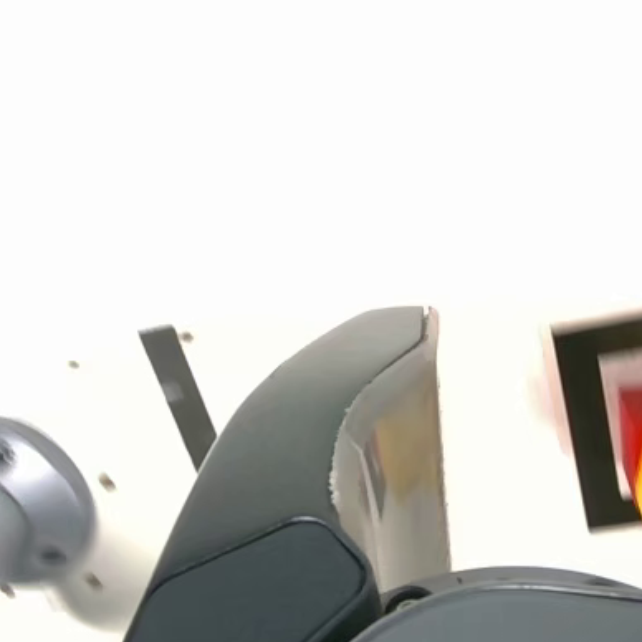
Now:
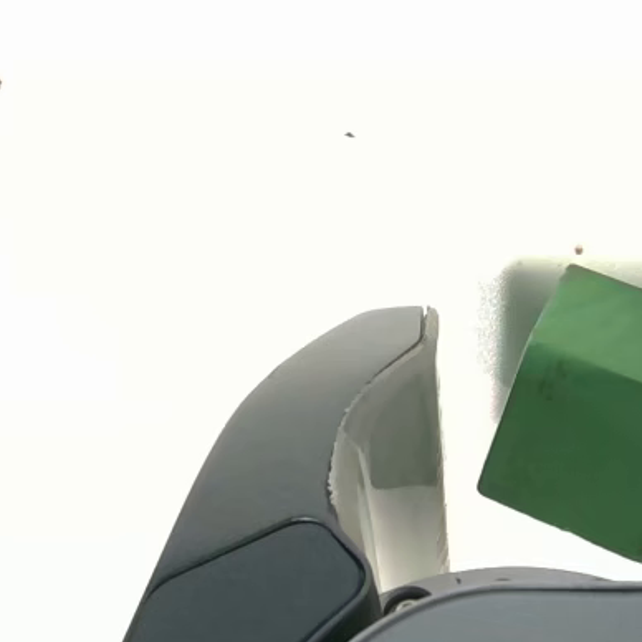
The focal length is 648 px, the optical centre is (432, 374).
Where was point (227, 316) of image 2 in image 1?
out of view
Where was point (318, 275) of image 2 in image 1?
out of view
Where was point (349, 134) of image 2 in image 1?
out of view
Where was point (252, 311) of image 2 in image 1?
out of view
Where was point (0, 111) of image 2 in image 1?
out of view
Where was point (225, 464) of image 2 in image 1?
on the gripper
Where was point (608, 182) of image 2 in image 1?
out of view
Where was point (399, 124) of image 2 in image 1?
out of view
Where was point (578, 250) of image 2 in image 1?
out of view
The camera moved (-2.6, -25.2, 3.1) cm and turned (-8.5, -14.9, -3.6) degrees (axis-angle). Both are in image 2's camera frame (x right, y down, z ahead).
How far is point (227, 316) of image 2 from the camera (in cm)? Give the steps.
Same point in image 1: out of view, so can't triangulate
Depth by eye ≈ 19.0 cm
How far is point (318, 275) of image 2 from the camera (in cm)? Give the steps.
Same point in image 1: out of view, so can't triangulate
Depth by eye ≈ 17.2 cm
